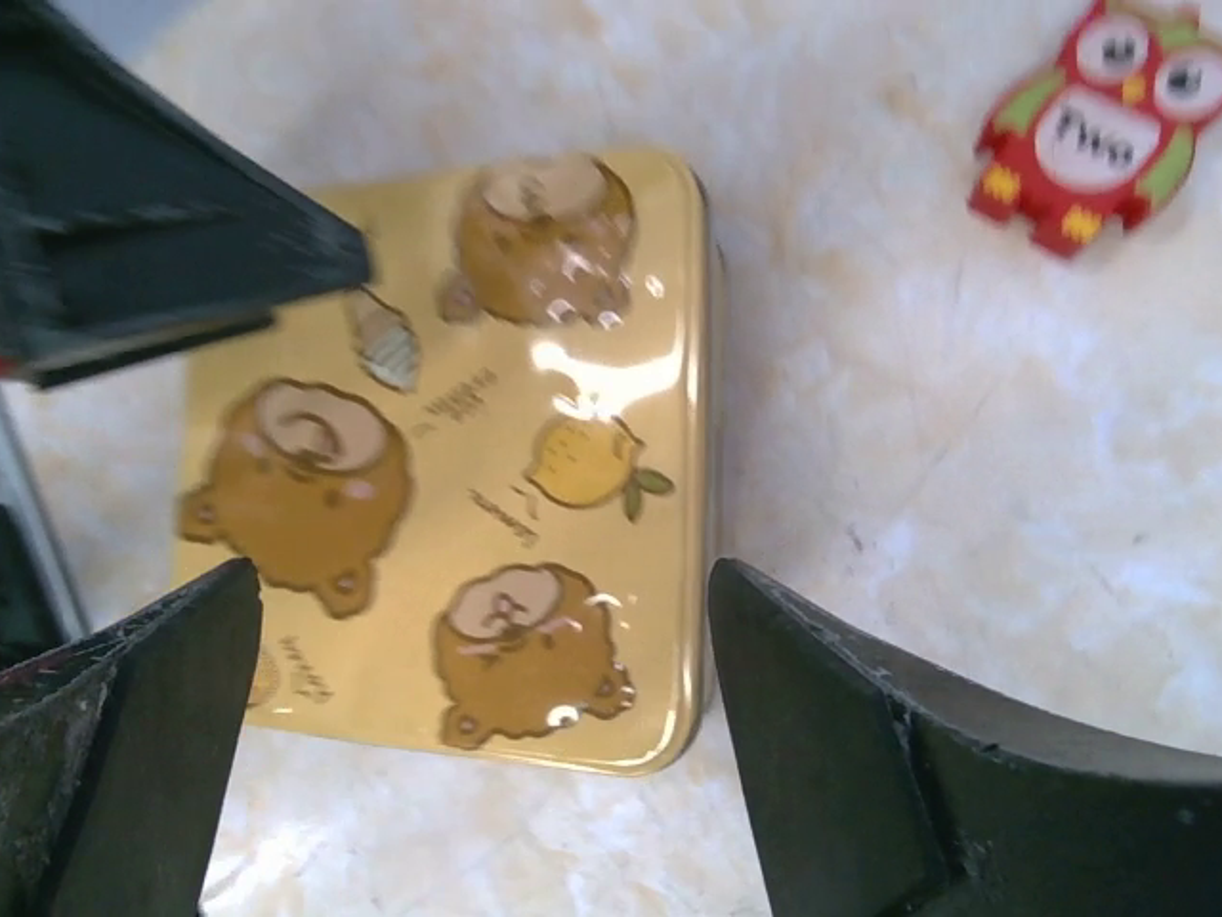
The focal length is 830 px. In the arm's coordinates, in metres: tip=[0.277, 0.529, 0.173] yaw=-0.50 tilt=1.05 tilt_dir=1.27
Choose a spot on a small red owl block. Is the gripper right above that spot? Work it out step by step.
Small red owl block: at (1087, 142)
Spot straight below the gripper: (595, 581)
Offset right in the picture ≈ 0.141 m
Offset up in the picture ≈ 0.126 m
Picture right, in the arm's axes = (cos(yaw), sin(yaw)) = (cos(-0.50), sin(-0.50)) = (0.878, -0.479)
Picture up, in the arm's axes = (-sin(yaw), cos(yaw)) = (0.479, 0.878)
Move = offset right * picture right + offset up * picture up = 0.141 * (0.878, -0.479) + 0.126 * (0.479, 0.878) = (0.184, 0.043) m
New position = tip + move = (0.277, 0.529) + (0.184, 0.043) = (0.461, 0.572) m
Length of the move = sqrt(0.184^2 + 0.043^2) = 0.189 m
Lined up (within 0.02 m)? 0.189 >= 0.02, so no
